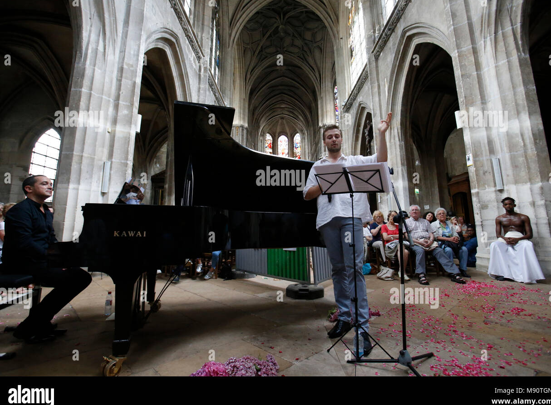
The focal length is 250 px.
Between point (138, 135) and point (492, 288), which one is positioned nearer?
point (492, 288)

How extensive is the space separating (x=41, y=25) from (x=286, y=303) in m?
10.7

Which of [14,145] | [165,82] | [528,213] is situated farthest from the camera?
[14,145]

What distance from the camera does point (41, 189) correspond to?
2.12 m

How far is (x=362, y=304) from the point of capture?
1828 mm

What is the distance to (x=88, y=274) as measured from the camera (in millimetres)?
2059

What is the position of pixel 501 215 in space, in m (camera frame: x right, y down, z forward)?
(3.80, 0.22, 4.11)

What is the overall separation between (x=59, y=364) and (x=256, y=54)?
24.0m

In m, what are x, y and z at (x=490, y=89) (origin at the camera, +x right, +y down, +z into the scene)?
(4.00, -2.10, 4.52)

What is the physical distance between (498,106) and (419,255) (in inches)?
122

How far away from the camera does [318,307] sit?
295 cm

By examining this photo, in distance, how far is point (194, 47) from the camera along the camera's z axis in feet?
29.4

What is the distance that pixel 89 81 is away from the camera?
4.57 meters

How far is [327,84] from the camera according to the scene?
2074cm

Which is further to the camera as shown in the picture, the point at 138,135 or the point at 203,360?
the point at 138,135

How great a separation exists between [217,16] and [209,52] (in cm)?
448

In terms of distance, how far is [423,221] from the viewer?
463 cm

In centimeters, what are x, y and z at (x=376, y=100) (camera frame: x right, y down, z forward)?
(373, -378, 911)

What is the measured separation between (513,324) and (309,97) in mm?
26472

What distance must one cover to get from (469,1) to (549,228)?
4699 mm

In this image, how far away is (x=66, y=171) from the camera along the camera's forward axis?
432 cm

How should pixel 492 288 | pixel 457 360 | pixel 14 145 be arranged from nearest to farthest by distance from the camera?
pixel 457 360 → pixel 492 288 → pixel 14 145

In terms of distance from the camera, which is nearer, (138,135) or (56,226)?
(56,226)
